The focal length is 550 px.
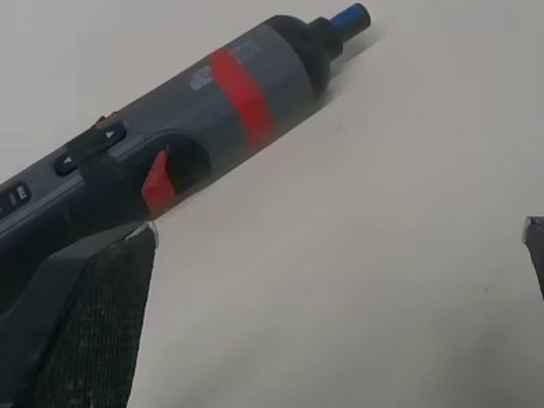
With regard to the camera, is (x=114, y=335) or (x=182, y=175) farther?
(x=182, y=175)

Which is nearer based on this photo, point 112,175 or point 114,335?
point 114,335

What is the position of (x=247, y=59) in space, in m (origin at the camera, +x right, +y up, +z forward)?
(-0.008, 0.046, 0.174)

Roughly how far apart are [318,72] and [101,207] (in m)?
0.082

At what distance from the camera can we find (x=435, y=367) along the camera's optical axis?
0.375 feet

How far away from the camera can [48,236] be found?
0.164 meters

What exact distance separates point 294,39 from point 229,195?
56 mm

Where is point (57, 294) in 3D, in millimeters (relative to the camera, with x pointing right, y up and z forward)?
(-27, -11, 70)

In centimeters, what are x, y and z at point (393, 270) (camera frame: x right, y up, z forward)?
(3.2, -1.8, 14.4)

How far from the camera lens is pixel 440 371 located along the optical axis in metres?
0.113

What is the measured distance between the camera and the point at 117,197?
167mm

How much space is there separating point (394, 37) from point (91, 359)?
169mm

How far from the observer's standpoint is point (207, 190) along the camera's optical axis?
0.185 metres

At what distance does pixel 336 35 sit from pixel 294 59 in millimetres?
23

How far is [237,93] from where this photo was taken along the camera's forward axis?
171 mm

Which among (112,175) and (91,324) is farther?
(112,175)

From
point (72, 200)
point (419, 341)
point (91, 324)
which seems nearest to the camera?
point (91, 324)

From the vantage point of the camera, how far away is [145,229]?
0.334 feet

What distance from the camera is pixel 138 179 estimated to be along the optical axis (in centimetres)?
16.8

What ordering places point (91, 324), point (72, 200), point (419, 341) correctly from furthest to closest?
point (72, 200) > point (419, 341) > point (91, 324)

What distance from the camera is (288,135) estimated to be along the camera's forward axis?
19.0 cm

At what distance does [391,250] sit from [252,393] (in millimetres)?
55

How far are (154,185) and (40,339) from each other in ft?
0.364
